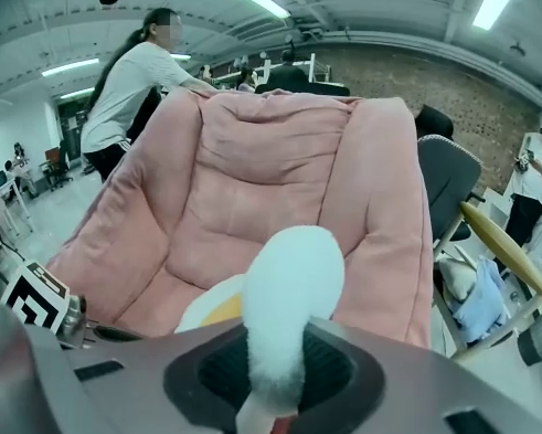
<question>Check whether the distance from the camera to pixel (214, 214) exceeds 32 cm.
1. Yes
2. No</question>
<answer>1. Yes</answer>
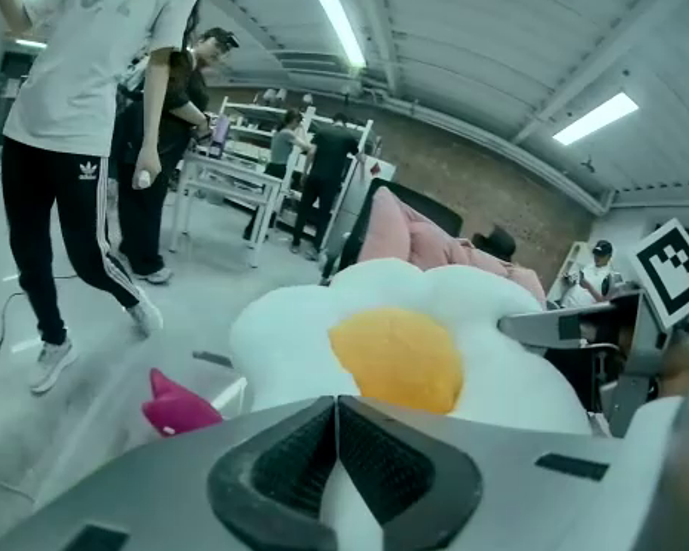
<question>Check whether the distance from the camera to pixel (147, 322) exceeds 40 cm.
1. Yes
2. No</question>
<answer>1. Yes</answer>
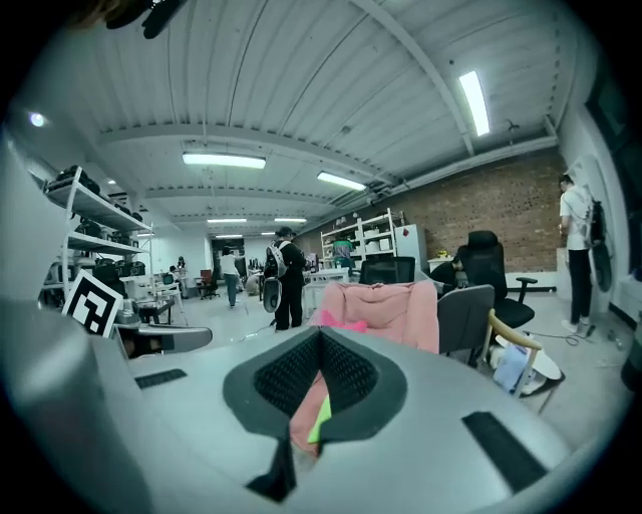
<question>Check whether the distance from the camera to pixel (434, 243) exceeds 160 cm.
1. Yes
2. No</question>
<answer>1. Yes</answer>
